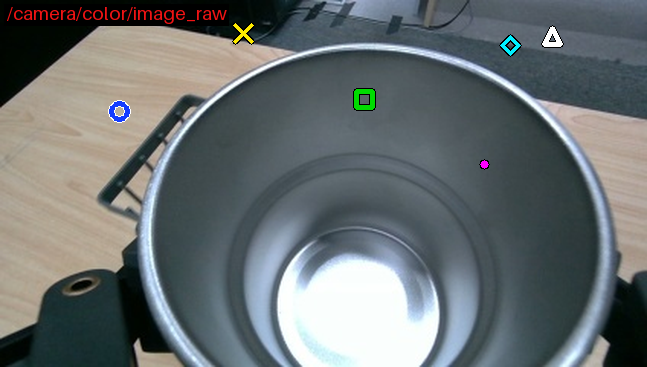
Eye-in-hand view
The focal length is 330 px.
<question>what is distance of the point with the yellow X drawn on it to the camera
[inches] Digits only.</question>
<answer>58.5</answer>
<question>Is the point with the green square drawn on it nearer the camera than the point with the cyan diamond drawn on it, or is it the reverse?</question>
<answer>point with the green square drawn on it</answer>
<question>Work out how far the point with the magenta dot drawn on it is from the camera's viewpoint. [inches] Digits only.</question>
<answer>2.6</answer>
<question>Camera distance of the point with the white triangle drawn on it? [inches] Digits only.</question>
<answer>53.8</answer>
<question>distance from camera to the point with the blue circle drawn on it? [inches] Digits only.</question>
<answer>14.7</answer>
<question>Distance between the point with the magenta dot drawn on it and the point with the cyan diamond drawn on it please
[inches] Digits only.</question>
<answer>62.5</answer>
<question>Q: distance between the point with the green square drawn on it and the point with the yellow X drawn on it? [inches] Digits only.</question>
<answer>63.0</answer>
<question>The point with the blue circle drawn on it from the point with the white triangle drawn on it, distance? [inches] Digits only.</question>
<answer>64.3</answer>
